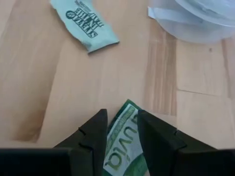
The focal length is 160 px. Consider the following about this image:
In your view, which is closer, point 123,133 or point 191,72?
point 123,133

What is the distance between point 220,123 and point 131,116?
7.5 cm

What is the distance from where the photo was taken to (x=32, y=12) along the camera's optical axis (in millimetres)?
121

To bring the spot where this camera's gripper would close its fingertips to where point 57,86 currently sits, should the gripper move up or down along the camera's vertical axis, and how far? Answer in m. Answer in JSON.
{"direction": "up", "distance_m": 0.020}

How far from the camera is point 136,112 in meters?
0.114

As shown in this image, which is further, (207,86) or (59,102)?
(207,86)

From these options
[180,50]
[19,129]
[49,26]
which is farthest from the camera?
[180,50]

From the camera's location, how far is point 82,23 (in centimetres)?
12.6

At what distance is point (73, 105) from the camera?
108 mm

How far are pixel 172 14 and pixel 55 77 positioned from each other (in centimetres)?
11.7

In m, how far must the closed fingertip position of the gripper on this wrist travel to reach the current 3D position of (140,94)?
0.024

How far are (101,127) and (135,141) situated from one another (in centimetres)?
4.1

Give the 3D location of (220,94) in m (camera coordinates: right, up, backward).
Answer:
(0.087, -0.005, -0.139)

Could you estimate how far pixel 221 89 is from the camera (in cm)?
14.1

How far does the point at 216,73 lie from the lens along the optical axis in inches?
5.68

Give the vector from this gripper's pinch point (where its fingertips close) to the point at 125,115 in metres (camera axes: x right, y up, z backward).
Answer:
(0.003, 0.000, -0.003)

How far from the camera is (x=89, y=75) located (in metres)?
0.117

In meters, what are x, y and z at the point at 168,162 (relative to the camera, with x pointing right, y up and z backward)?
(0.021, -0.031, -0.066)

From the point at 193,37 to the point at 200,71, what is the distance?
1.26 inches

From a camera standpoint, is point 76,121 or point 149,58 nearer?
point 76,121

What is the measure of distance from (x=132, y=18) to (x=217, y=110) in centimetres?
10.5

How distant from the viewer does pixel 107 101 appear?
4.50 inches

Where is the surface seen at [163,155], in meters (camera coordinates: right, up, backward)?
(0.020, -0.030, -0.070)

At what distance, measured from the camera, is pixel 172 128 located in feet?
0.253

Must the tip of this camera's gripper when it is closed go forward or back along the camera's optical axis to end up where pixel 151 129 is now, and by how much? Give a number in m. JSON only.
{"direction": "back", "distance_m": 0.027}

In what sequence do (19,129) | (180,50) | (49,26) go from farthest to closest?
1. (180,50)
2. (49,26)
3. (19,129)

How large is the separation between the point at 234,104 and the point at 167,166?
0.108m
